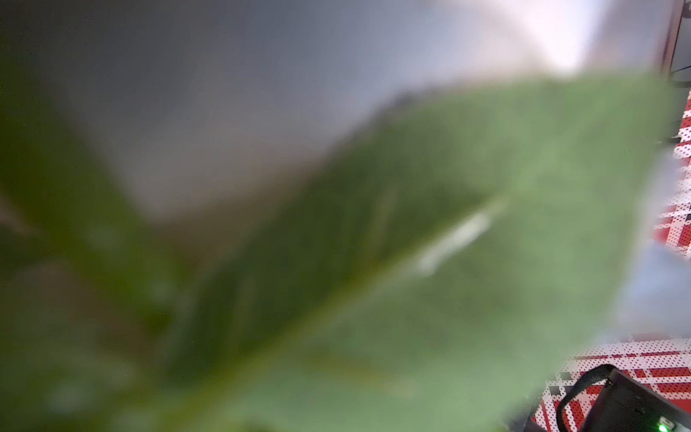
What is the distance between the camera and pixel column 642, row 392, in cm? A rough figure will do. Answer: 19 cm.
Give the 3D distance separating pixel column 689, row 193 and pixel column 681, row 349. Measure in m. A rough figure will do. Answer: 0.34 m.
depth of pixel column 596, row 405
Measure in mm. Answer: 206 mm.
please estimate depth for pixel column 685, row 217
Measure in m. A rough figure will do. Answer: 0.51 m.
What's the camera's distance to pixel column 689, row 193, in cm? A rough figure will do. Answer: 48 cm.
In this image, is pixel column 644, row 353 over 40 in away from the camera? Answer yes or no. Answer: No.
